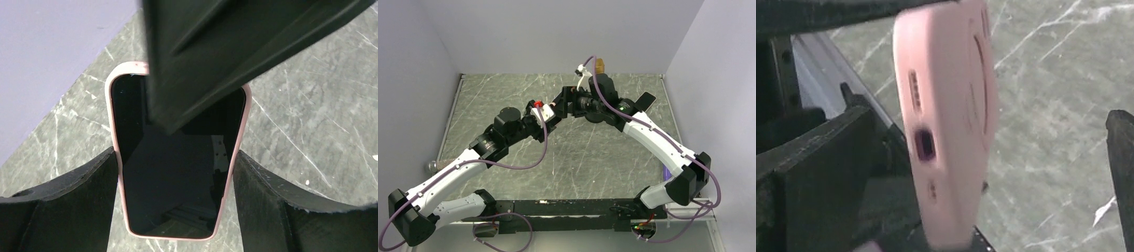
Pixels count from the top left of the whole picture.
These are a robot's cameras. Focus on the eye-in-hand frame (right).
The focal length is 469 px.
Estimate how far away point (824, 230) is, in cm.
10.9
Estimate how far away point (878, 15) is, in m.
0.171
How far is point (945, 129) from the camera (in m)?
0.134
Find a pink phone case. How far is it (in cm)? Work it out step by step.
Location: (951, 114)
Edge pixels: (937, 4), (963, 247)
Size in pixels = √((963 − 937)² + (247 − 4)²) = 244 px
True size ≈ 7.3 cm
Distance from the camera = focal length × true size / size in pixels = 469 × 7.3 / 244 = 14.0 cm
